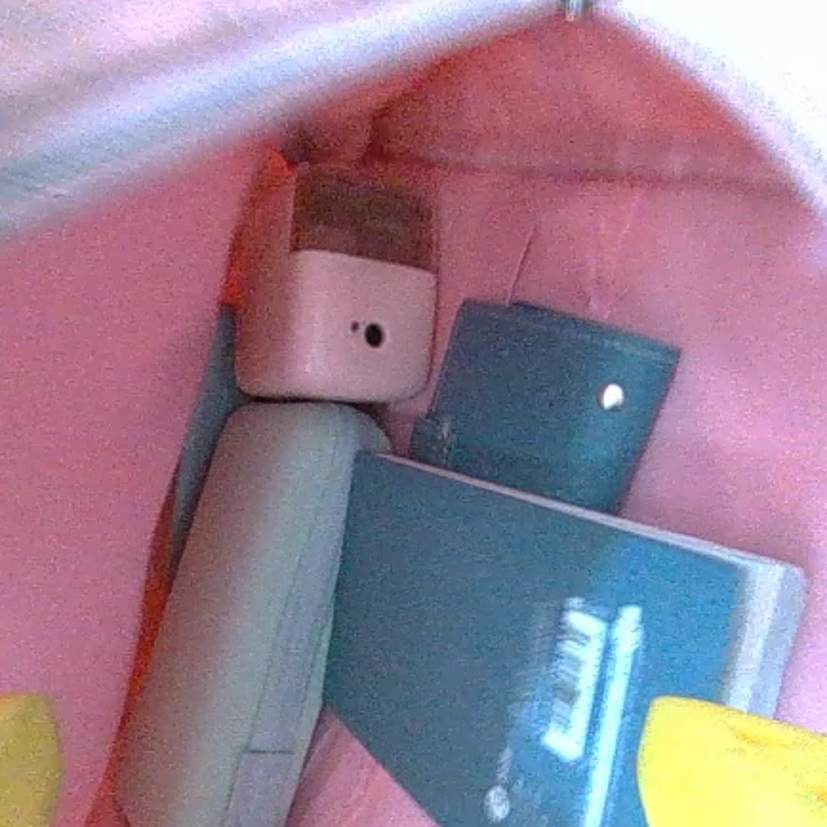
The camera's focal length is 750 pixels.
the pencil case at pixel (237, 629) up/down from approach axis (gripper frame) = Down by 0.094m
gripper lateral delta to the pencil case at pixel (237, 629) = Left by 0.039m
